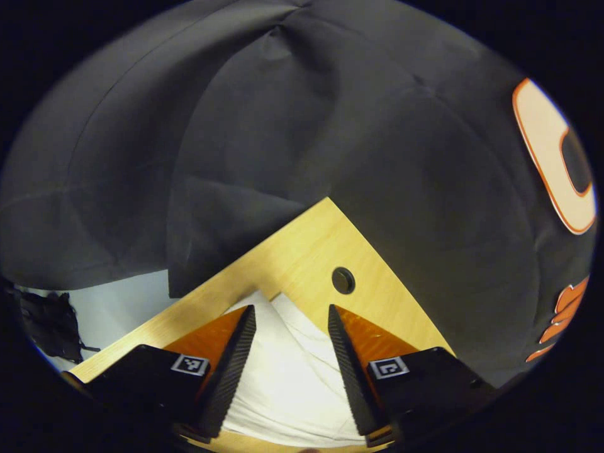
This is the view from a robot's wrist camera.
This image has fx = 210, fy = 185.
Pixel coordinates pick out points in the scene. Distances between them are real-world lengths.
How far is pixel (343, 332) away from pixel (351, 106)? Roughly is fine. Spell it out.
thirty-three centimetres
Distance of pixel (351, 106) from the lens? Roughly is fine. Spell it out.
twenty-six centimetres
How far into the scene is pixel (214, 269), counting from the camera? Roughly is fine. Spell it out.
fifty-eight centimetres
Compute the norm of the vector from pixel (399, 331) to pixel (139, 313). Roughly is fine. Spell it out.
ninety-five centimetres
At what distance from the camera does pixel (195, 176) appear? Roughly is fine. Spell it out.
thirty-eight centimetres
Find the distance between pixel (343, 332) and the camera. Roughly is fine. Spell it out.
ten centimetres
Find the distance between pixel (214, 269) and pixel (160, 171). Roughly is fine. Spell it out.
thirty-eight centimetres
